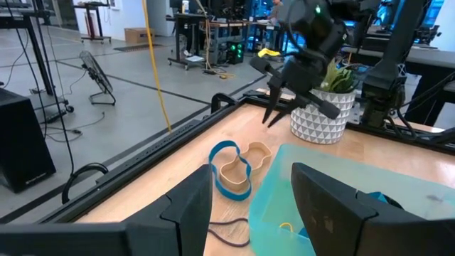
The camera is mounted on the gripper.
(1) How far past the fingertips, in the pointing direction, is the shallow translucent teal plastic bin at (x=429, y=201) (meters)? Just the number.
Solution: 0.179
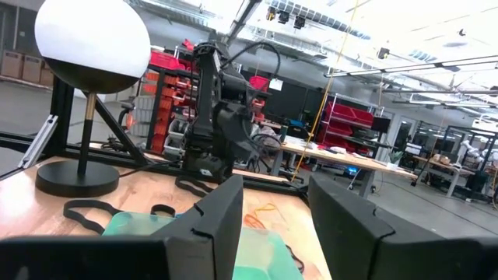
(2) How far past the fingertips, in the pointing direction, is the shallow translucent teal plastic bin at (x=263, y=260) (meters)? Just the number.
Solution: 0.231
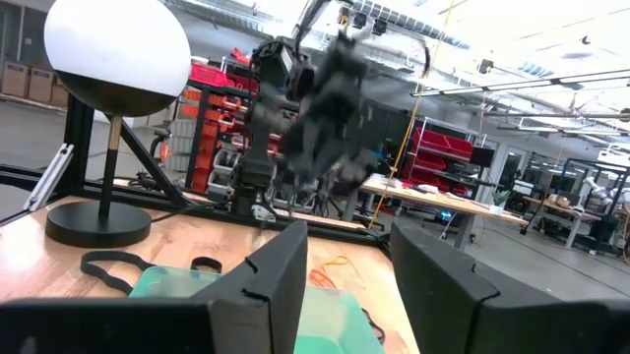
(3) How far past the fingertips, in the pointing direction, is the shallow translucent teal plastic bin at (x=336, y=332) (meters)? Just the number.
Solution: 0.229
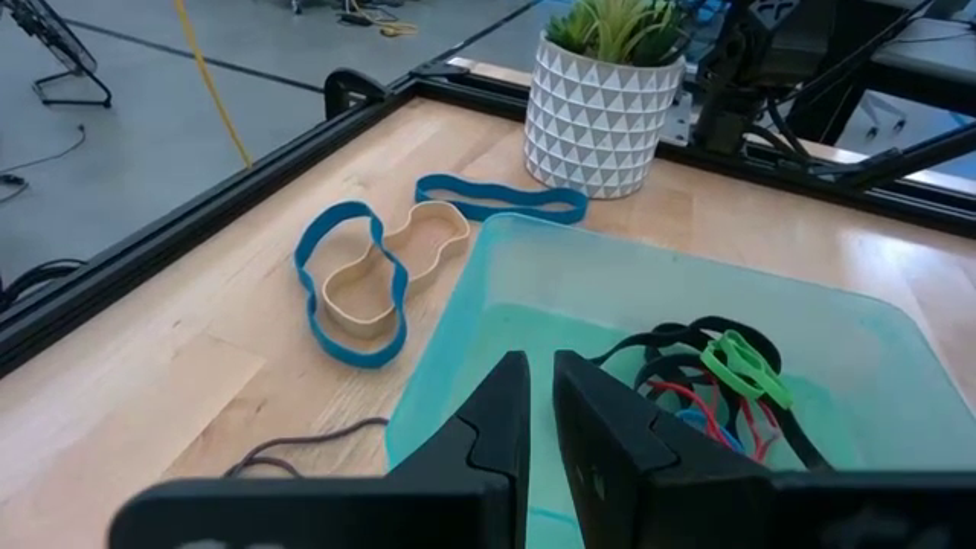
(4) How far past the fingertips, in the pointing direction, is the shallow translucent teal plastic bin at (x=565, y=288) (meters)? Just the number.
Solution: 0.223
